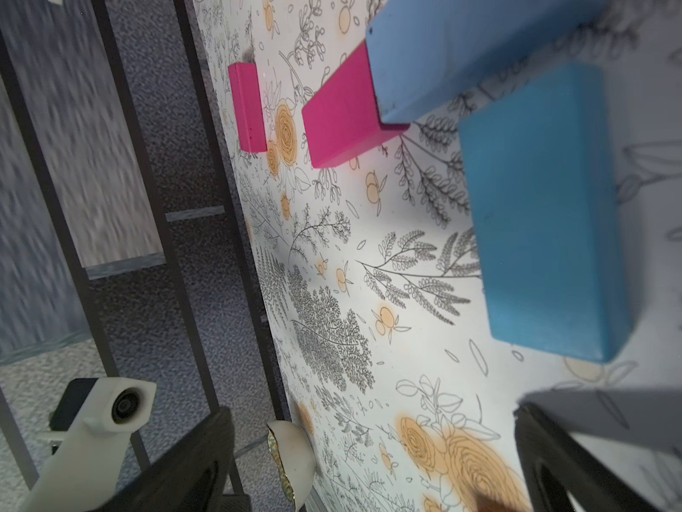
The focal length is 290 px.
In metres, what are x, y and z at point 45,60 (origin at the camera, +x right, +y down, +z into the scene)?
(-0.328, -0.204, 0.363)

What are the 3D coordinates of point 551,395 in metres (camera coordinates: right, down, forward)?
(0.066, 0.041, 0.083)

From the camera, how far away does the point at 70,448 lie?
18.7cm

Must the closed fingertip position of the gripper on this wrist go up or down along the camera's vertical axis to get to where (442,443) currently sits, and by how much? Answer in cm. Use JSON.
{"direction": "down", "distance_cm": 3.5}

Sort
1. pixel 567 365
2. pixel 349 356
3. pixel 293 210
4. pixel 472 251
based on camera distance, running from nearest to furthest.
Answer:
pixel 567 365 → pixel 472 251 → pixel 349 356 → pixel 293 210

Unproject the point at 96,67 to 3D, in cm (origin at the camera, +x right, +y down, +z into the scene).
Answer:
(-29.1, -21.1, 38.1)

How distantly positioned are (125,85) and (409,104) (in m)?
0.445

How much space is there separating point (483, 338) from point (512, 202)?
0.053 m

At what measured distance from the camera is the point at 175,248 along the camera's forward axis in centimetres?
42.4

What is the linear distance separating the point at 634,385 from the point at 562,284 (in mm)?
32

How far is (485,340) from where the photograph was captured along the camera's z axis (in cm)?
10.1

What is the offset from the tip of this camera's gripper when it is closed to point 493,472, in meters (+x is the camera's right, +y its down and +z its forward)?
(0.052, 0.032, 0.017)

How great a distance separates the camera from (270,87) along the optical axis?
0.225m

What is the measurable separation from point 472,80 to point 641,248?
59mm

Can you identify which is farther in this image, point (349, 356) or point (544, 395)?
point (349, 356)

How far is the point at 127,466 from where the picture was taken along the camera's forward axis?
0.412 m

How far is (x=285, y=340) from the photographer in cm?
36.3

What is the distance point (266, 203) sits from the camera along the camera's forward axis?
11.90 inches

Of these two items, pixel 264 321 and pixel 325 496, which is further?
pixel 264 321

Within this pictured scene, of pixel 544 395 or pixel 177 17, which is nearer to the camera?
pixel 544 395

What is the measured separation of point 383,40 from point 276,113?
15.0 centimetres

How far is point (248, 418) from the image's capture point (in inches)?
19.07

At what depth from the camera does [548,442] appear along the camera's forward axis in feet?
0.246

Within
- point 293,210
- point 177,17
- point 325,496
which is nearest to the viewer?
point 293,210

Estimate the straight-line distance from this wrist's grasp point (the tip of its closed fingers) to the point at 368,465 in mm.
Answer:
165

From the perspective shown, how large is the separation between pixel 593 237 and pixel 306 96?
167mm

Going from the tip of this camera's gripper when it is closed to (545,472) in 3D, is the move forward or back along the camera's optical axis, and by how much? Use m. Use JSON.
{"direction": "back", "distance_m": 0.018}
